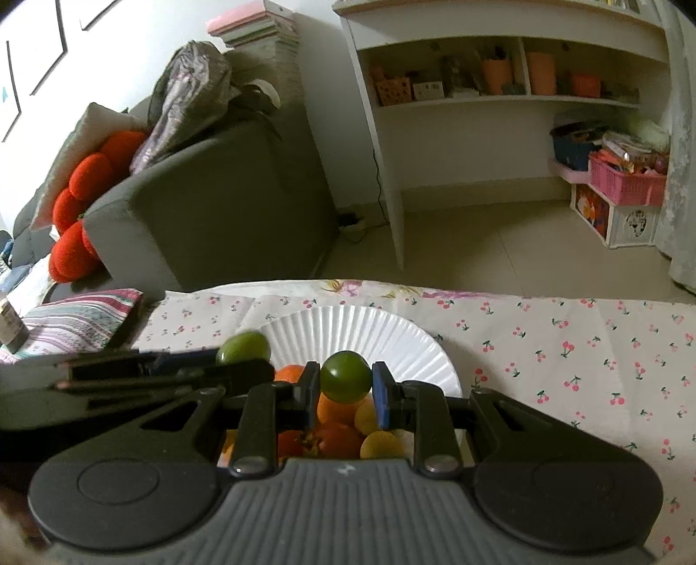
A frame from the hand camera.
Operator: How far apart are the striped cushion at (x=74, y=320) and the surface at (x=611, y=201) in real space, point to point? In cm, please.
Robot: About 131.5cm
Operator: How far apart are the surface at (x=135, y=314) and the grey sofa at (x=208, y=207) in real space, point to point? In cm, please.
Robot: About 21.9cm
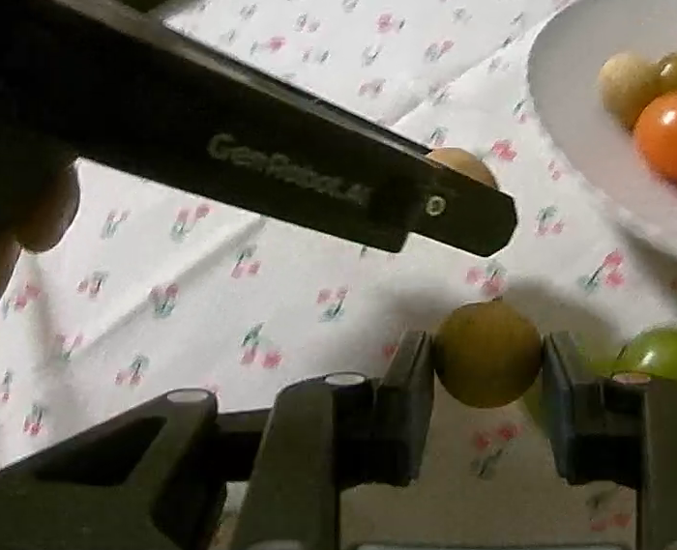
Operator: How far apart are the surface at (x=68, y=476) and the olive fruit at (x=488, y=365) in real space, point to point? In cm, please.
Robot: About 8.3cm
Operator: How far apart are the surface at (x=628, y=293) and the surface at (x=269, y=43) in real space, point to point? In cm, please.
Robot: About 23.8cm
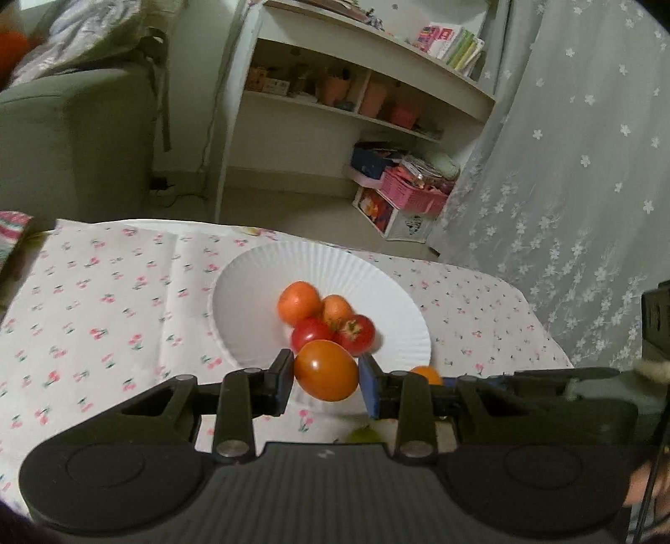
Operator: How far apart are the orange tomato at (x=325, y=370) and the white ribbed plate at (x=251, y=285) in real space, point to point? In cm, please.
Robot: About 18.4cm
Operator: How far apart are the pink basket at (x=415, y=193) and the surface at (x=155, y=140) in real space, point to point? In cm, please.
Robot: About 100.6cm
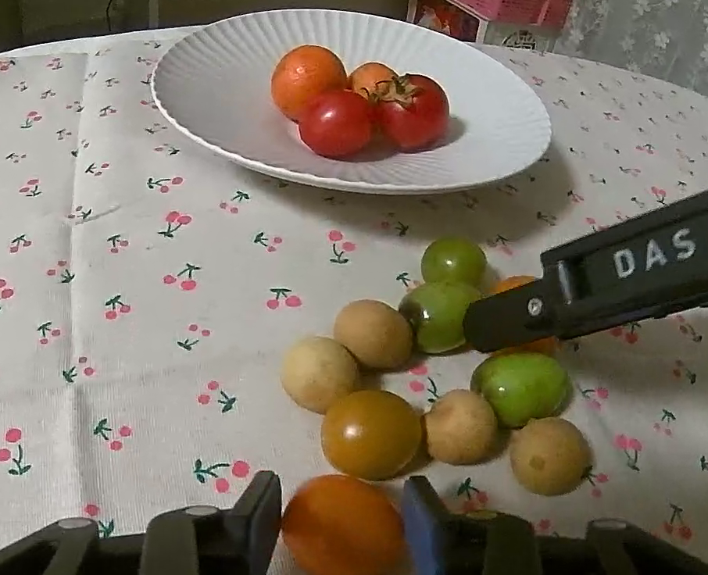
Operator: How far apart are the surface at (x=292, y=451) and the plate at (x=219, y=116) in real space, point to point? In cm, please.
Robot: About 17.7cm
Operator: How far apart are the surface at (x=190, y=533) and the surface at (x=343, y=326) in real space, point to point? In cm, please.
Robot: About 12.0cm
